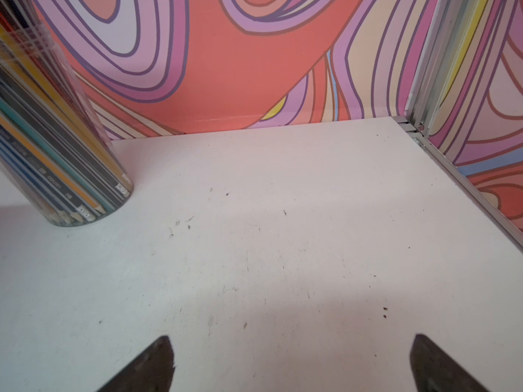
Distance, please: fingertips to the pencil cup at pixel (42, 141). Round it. From the end effector fingertips to the pencil cup at pixel (42, 141) it is 25 cm.
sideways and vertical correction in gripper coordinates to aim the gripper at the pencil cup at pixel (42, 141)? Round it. The alignment correction needed for the pencil cup at pixel (42, 141) in the end effector's frame is 21 cm to the left and 4 cm up.
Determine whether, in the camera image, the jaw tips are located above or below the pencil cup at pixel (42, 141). In the camera image, the jaw tips are below the pencil cup at pixel (42, 141).
